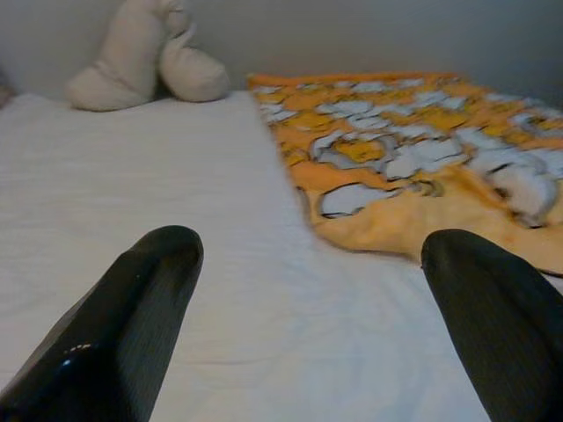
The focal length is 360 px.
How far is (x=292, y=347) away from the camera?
0.32 metres

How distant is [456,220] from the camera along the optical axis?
43.7 centimetres

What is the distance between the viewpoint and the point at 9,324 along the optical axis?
0.34 m

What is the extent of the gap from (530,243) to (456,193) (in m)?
0.11

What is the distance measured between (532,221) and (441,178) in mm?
130

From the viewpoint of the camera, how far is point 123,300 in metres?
0.06

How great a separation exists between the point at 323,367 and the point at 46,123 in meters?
0.93

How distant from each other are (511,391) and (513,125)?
92.1 centimetres

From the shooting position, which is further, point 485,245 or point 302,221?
point 302,221

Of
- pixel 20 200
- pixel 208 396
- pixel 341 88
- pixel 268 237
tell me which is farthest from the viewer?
pixel 341 88

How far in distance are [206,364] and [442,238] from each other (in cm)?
27.1

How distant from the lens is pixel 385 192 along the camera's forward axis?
54.3cm

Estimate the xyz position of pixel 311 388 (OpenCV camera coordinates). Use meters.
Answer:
(0.021, 0.145, 0.291)

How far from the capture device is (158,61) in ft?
3.31

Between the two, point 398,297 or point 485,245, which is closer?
point 485,245

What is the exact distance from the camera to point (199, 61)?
1014 millimetres

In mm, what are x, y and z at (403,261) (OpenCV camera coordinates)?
(137, 59, 417)

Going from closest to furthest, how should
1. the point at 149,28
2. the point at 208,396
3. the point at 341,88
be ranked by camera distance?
the point at 208,396, the point at 149,28, the point at 341,88

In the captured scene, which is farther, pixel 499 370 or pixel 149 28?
pixel 149 28

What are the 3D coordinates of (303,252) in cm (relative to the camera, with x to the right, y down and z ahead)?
(2.1, 5.1, 44.0)

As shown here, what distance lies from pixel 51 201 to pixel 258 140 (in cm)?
40.0

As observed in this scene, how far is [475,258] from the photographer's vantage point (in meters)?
0.08

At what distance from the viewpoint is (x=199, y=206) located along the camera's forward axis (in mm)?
541
